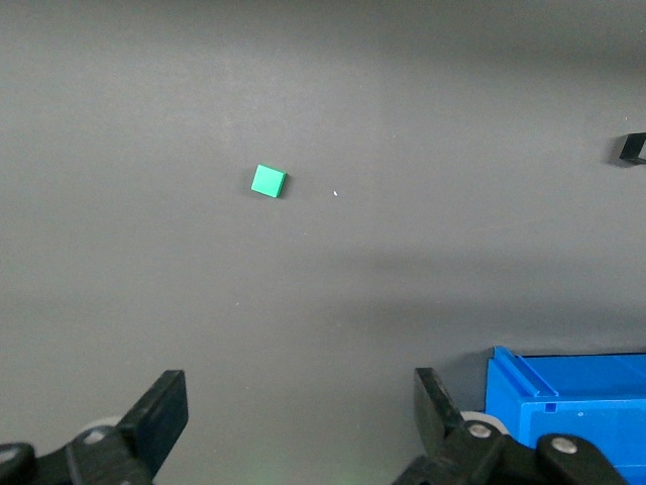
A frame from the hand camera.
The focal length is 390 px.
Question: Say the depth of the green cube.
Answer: 53.6cm.

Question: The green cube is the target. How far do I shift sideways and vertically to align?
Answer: The move is 7.0cm to the left and 11.9cm up.

